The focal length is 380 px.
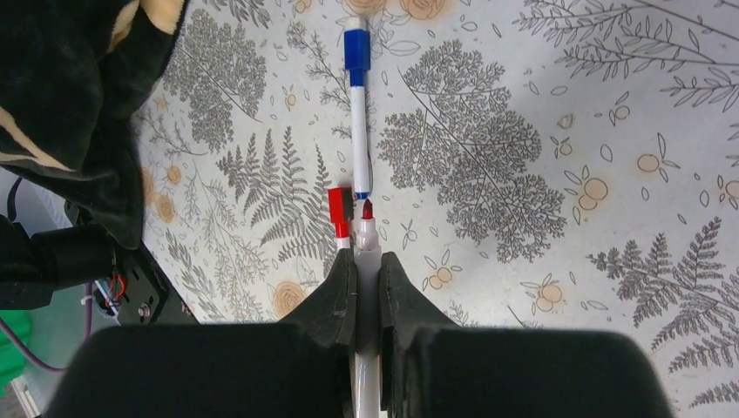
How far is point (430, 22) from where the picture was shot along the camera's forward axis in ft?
0.70

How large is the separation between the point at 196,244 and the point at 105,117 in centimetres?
14.8

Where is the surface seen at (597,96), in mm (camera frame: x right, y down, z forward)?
(108, -57, 181)

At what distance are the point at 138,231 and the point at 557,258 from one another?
395mm

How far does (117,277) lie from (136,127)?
16.7cm

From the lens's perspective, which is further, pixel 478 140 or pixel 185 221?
pixel 185 221

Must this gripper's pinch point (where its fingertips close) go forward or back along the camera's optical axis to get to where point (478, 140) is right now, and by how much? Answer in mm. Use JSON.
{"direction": "forward", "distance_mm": 62}

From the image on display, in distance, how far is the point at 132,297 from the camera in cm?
40.9

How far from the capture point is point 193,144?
33.6 cm

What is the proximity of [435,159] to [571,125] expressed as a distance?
0.07 meters

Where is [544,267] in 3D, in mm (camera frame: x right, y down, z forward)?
(93, 30, 204)

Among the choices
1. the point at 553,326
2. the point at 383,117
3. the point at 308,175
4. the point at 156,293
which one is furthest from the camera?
the point at 156,293

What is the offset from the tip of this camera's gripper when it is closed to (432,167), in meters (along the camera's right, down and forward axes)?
(0.037, -0.046, 0.078)

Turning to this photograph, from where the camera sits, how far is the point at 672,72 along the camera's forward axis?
165 mm

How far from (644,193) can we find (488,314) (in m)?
0.10

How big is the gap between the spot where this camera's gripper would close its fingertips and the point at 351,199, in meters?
0.11

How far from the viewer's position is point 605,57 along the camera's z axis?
177mm

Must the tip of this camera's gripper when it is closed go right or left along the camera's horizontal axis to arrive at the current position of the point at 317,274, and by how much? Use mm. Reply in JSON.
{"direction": "left", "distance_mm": 41}

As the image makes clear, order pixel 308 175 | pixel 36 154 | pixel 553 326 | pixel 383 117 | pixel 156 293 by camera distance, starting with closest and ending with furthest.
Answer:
pixel 553 326
pixel 383 117
pixel 308 175
pixel 36 154
pixel 156 293

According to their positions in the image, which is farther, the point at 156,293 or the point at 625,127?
the point at 156,293

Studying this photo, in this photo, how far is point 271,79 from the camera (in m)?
0.28

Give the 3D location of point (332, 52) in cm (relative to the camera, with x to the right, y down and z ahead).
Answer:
(-2.7, -10.7, 25.0)

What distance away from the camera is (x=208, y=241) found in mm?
345

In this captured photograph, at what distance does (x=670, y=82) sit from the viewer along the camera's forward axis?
0.546ft

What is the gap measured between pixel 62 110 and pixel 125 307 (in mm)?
227

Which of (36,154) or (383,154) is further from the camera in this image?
(36,154)

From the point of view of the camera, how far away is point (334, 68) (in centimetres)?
25.2
